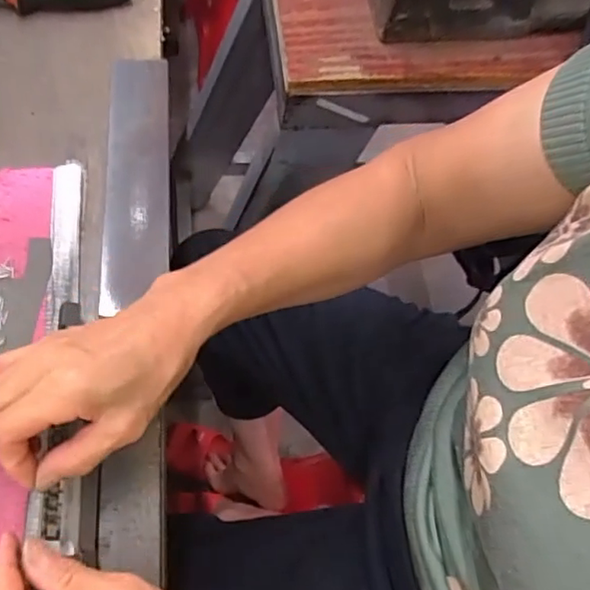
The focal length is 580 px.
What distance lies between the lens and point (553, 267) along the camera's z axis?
1.035 feet

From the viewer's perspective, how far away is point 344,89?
59.0 cm

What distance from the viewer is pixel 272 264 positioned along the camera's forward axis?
35.6 centimetres

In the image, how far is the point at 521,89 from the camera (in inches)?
14.86

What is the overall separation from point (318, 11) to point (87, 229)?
13.95 inches

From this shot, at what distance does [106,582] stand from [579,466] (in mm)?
222

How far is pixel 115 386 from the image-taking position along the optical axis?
0.280 meters

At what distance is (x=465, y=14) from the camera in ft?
1.951

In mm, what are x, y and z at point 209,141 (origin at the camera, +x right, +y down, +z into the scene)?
(-160, -266, 1010)

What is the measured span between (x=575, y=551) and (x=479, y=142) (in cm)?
22.5

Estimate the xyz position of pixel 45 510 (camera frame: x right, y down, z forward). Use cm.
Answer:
(-14.3, 12.3, 30.6)

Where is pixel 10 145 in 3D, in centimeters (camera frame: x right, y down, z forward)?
(-23.5, -12.4, 43.8)

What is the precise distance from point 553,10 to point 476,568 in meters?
0.500

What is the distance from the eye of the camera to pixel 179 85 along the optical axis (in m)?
1.475

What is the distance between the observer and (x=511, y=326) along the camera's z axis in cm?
33.7

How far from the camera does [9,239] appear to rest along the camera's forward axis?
0.390 metres
